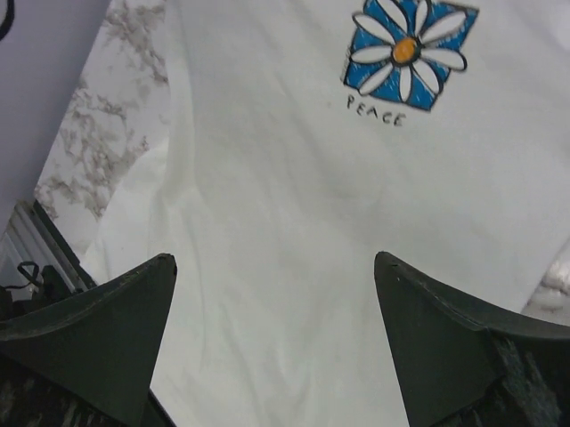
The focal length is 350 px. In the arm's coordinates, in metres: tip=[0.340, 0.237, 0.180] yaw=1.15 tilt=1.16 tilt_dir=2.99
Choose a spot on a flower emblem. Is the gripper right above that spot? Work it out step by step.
Flower emblem: at (404, 57)
Where the gripper would land: (383, 273)
Error right in the picture: about 0.034 m
Error up in the picture: about 0.183 m
Picture right, in the arm's axes = (cos(yaw), sin(yaw)) = (cos(1.15), sin(1.15)) = (0.408, 0.913)
Picture up, in the arm's axes = (-sin(yaw), cos(yaw)) = (-0.913, 0.408)
Move = error right * picture right + error up * picture up = 0.034 * (0.408, 0.913) + 0.183 * (-0.913, 0.408) = (-0.153, 0.106) m
Goal = tip + move = (0.340, 0.237) + (-0.153, 0.106) = (0.187, 0.343) m
Length of the move = sqrt((-0.153)^2 + 0.106^2) = 0.186 m
Lined up (within 0.02 m)? 0.186 >= 0.02, so no
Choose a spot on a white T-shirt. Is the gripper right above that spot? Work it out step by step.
White T-shirt: at (347, 131)
Where the gripper would land: (383, 273)
Error right in the picture: about -0.022 m
Error up in the picture: about 0.128 m
Picture right, in the arm's axes = (cos(yaw), sin(yaw)) = (cos(1.15), sin(1.15)) = (0.408, 0.913)
Picture up, in the arm's axes = (-sin(yaw), cos(yaw)) = (-0.913, 0.408)
Move = error right * picture right + error up * picture up = -0.022 * (0.408, 0.913) + 0.128 * (-0.913, 0.408) = (-0.126, 0.032) m
Goal = tip + move = (0.340, 0.237) + (-0.126, 0.032) = (0.214, 0.269) m
Length of the move = sqrt((-0.126)^2 + 0.032^2) = 0.130 m
Lined up (within 0.02 m)? 0.130 >= 0.02, so no
